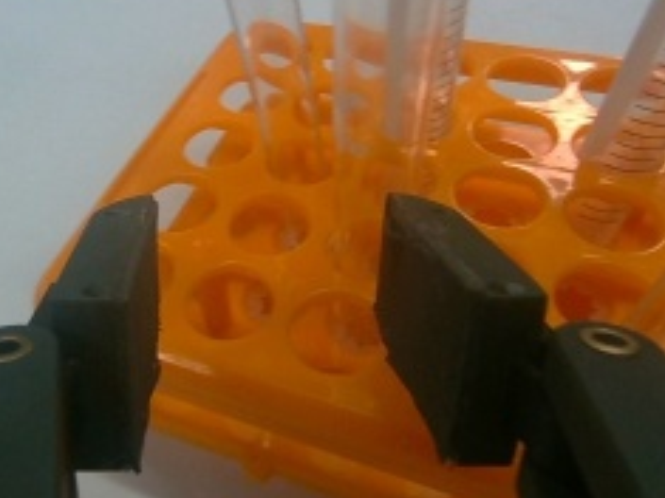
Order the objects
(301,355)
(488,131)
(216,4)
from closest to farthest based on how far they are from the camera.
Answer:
(301,355) → (488,131) → (216,4)

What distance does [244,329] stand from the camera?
12.1 cm

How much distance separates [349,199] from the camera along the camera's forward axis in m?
0.140

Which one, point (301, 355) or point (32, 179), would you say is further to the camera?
point (32, 179)

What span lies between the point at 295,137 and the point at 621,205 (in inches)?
2.80

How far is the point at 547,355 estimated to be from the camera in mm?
78

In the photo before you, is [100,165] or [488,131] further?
[100,165]

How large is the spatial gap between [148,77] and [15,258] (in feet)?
0.351

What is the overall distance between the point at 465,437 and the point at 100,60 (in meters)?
0.249

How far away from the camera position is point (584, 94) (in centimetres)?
17.3

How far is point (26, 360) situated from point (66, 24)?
27.6 cm

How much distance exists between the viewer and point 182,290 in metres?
0.123

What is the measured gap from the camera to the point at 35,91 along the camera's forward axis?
25.3 cm

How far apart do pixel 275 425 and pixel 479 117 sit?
0.092m

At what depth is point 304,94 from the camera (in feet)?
0.458

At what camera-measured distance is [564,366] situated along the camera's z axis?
73 mm

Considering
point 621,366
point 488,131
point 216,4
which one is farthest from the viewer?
point 216,4

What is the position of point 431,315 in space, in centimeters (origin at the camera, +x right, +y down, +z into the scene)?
(1.3, 0.9, 8.7)

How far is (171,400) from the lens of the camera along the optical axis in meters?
0.130

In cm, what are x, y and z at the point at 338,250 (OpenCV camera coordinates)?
(0.1, 0.0, 13.1)

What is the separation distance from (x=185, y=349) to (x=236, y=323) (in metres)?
0.013

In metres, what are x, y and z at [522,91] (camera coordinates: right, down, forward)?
(0.050, -0.042, 0.177)

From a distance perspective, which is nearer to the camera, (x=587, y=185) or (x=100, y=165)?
(x=587, y=185)
